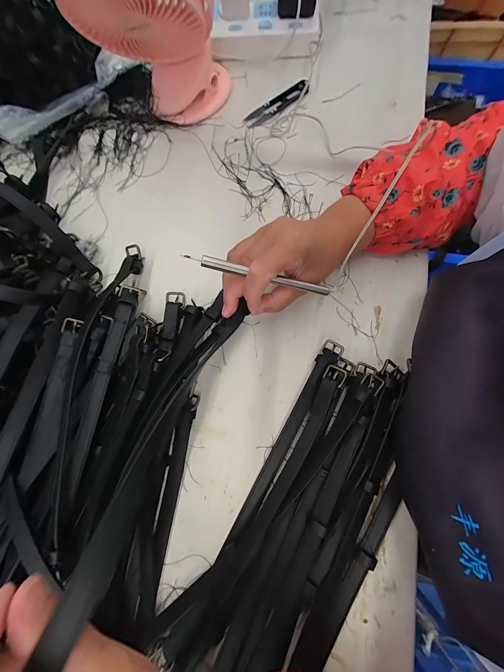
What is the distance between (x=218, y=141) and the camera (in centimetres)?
36.1

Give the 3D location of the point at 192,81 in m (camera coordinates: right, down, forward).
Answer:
(-0.074, -0.316, 0.347)

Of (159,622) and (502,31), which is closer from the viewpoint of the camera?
(159,622)

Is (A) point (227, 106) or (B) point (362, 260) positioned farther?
(A) point (227, 106)

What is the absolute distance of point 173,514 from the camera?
288 millimetres

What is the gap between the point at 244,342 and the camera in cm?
31.7

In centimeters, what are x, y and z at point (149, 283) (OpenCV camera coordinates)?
(-12.6, -6.5, 34.3)

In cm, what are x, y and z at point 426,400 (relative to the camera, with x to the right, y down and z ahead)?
(14.5, 5.3, 23.1)

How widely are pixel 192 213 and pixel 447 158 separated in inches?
10.98

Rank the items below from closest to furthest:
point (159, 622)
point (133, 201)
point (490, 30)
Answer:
point (159, 622)
point (133, 201)
point (490, 30)

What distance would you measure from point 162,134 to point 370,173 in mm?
268

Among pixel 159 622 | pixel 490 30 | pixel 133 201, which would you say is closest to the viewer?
pixel 159 622

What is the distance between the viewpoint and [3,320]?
0.284m

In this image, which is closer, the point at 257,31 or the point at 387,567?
the point at 387,567

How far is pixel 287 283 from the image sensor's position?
10.16 inches

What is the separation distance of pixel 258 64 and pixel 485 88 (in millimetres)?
783

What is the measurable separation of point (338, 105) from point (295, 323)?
309mm

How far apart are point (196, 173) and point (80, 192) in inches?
6.12

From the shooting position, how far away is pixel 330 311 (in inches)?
12.78

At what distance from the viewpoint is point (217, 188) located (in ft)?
1.191

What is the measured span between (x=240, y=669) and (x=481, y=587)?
0.686 feet

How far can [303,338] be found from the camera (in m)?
0.320

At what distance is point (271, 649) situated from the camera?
0.806 feet
